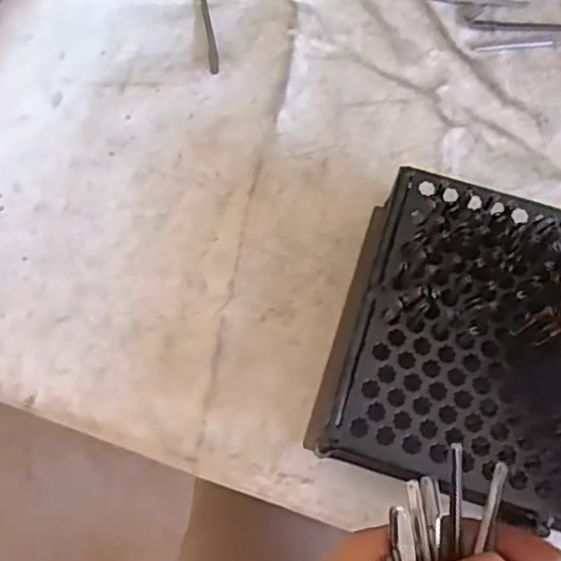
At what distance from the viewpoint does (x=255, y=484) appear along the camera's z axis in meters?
0.337

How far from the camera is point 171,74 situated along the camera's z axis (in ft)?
1.362

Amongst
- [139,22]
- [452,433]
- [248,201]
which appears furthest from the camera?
[139,22]

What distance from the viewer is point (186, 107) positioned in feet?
1.335

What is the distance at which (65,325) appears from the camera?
0.358 m

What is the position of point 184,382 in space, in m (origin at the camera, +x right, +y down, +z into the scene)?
(-0.051, 0.054, 0.347)

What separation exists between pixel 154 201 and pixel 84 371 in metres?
0.105

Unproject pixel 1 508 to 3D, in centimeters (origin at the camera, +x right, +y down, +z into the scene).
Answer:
(-38.1, 31.2, 88.8)

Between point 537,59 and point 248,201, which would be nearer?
point 248,201

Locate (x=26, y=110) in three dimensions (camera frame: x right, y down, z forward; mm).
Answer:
(-155, -104, 401)

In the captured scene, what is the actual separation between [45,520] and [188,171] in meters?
0.704

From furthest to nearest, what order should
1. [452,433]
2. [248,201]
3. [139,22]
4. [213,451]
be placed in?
[139,22], [248,201], [213,451], [452,433]

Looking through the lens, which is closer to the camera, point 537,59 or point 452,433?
point 452,433

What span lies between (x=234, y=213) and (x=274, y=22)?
0.447 feet

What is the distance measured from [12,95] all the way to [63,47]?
0.150 feet

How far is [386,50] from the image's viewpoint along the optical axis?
0.425 metres

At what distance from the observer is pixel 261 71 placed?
16.24 inches

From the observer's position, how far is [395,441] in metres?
0.282

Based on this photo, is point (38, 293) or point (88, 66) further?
point (88, 66)

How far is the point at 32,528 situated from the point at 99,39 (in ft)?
2.374

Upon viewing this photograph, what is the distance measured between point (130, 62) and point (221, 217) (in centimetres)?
12.5

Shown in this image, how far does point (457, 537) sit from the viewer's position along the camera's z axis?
24.7 cm

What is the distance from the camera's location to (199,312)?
36.2 centimetres
